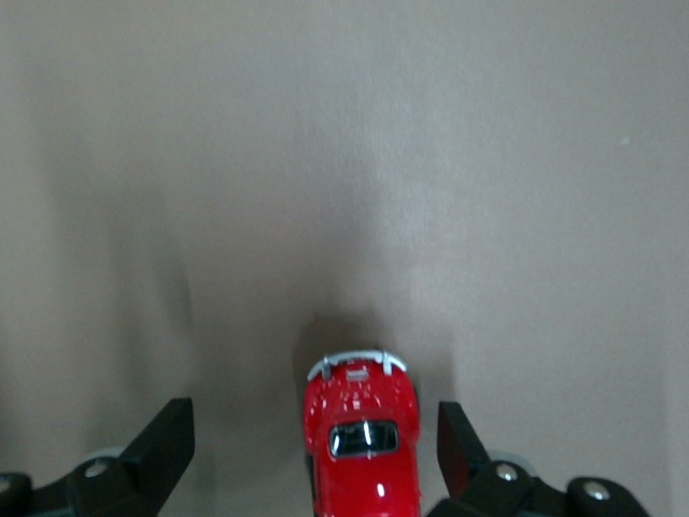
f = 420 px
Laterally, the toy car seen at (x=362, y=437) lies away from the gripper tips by 1.6 centimeters right.
